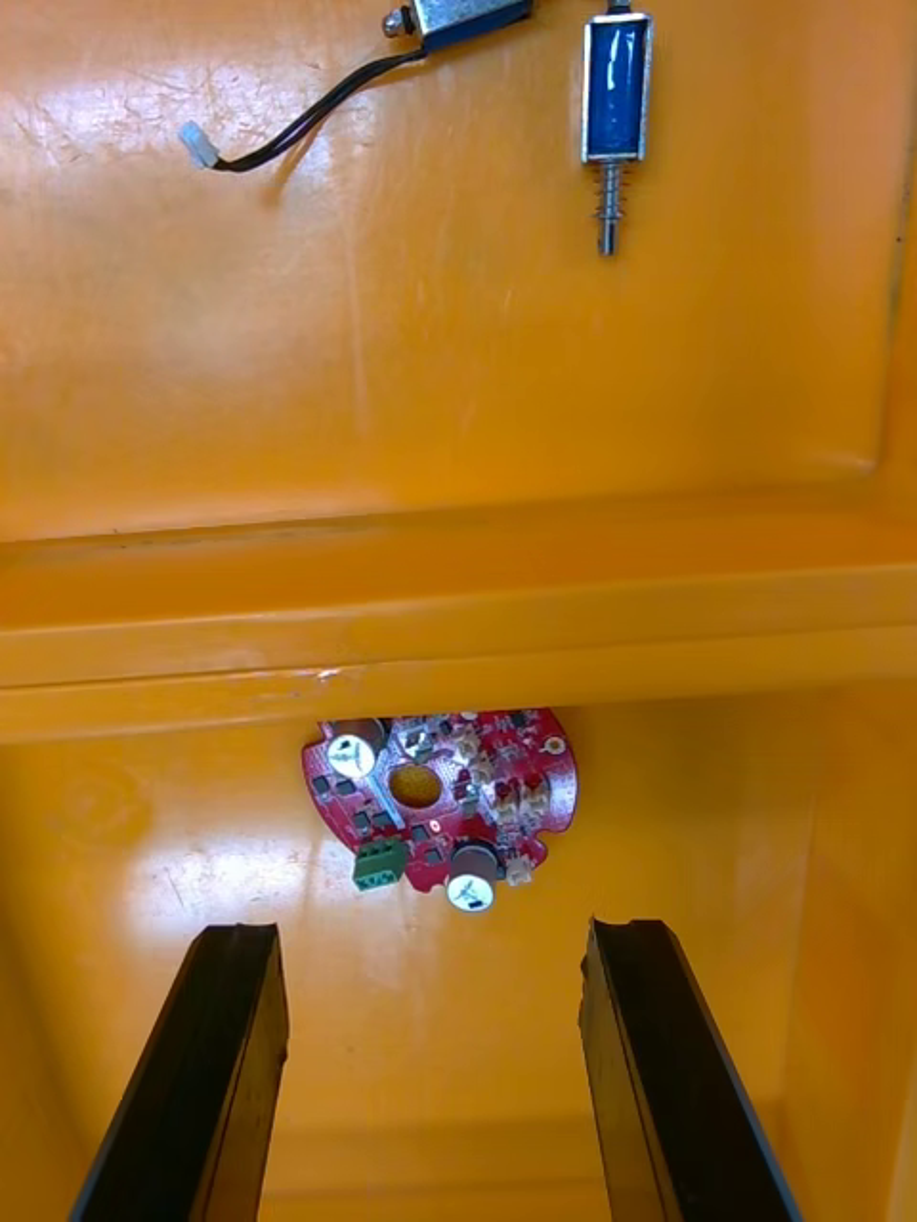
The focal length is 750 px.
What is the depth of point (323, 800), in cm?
25.9
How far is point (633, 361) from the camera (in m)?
0.215
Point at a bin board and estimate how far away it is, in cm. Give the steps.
Position in the image: (440, 802)
Edges: (325, 822), (577, 806)
Size in the image = √((577 - 325)² + (822 - 806)²) = 253 px
True size ≈ 8.7 cm
Distance from the camera = focal length × true size / size in the image = 750 × 8.7 / 253 = 25.8 cm
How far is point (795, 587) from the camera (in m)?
0.170
